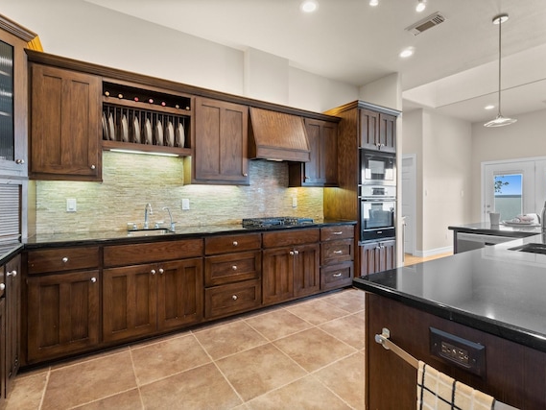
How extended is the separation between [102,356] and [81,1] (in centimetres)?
330

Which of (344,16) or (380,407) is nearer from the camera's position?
(380,407)

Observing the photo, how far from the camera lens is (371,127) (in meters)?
4.06

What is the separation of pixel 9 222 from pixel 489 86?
7.01 metres

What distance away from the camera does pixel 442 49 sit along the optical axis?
12.2 ft

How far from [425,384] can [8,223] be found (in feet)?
8.93

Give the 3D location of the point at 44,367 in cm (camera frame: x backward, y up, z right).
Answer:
(-217, -122, -172)

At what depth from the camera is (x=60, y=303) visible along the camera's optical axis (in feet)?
7.17

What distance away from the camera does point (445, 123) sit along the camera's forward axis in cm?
670

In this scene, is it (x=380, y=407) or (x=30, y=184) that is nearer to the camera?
(x=380, y=407)

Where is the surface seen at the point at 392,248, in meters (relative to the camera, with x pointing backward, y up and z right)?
(-4.34, -0.65, 1.81)

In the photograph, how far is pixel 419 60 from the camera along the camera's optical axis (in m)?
4.04

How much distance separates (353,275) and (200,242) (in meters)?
2.23

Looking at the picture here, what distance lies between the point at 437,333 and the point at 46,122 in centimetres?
301

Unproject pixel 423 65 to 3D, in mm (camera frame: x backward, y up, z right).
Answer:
(-4180, 2018, 2186)

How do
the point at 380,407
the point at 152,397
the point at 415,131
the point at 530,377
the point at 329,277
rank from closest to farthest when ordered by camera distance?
the point at 530,377 < the point at 380,407 < the point at 152,397 < the point at 329,277 < the point at 415,131

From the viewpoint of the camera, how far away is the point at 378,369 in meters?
1.06

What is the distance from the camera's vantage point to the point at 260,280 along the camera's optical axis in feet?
10.3

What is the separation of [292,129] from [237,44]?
1.25m

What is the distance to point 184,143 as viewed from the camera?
317 centimetres

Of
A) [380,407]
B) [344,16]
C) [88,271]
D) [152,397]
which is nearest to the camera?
[380,407]

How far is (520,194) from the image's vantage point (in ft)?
21.4

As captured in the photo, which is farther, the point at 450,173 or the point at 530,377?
the point at 450,173
